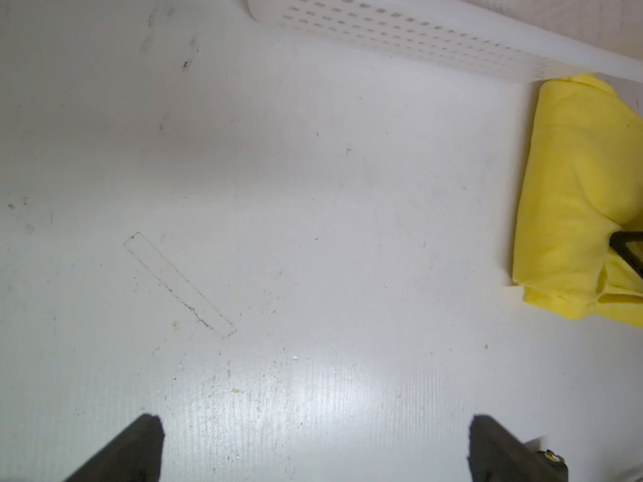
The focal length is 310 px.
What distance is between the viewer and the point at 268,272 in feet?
0.761

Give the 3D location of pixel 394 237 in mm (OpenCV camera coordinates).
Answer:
(64, -2, 277)

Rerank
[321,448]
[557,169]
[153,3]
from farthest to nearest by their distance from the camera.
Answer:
[557,169] > [321,448] > [153,3]

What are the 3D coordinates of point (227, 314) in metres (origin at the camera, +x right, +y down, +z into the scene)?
(-0.067, 0.050, 0.220)

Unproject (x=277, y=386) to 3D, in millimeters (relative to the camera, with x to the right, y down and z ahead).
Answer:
(-34, 105, 235)

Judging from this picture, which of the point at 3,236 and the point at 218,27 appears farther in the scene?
the point at 218,27

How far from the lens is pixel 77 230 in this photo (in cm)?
18.5

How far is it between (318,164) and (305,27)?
0.282 ft

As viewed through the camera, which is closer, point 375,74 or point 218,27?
point 218,27

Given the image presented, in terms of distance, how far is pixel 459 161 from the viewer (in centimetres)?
30.7

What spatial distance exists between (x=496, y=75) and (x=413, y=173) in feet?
0.417

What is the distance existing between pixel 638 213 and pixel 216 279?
1.570 ft

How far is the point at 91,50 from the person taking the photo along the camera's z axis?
18.8cm

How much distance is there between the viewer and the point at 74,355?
7.26 inches

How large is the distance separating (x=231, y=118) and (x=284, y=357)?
16.8 centimetres

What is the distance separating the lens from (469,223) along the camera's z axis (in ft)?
1.026

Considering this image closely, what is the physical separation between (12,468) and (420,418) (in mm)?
298

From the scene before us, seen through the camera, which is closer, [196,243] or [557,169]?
[196,243]

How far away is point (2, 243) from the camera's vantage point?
0.563 ft

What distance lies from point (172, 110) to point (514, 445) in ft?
0.762

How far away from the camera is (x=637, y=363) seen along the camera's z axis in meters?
0.447

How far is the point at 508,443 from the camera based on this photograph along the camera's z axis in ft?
0.254

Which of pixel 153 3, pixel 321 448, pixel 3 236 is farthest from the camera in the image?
pixel 321 448
